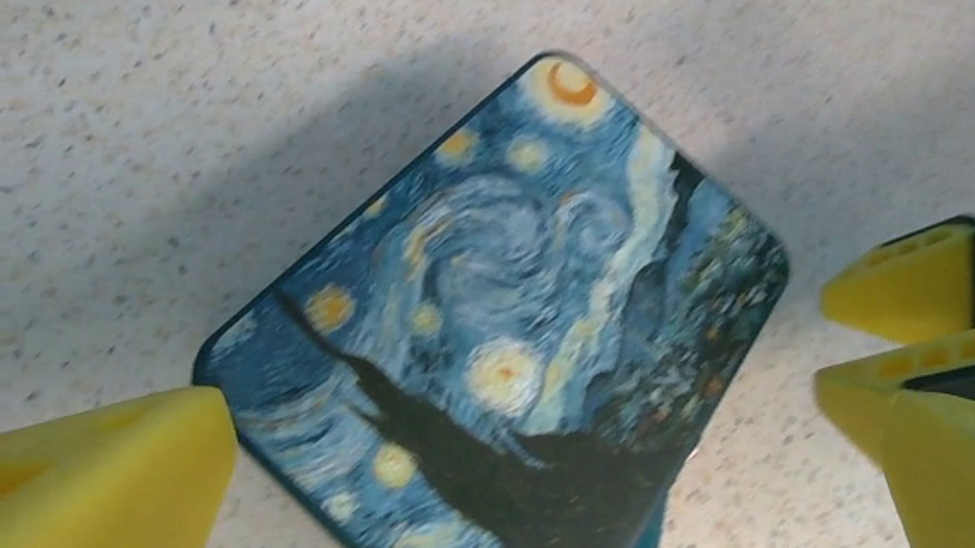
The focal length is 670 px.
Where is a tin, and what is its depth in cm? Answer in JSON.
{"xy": [514, 321], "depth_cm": 20.8}
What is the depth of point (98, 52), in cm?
28.0
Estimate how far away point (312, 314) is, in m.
0.19
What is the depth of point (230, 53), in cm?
29.9
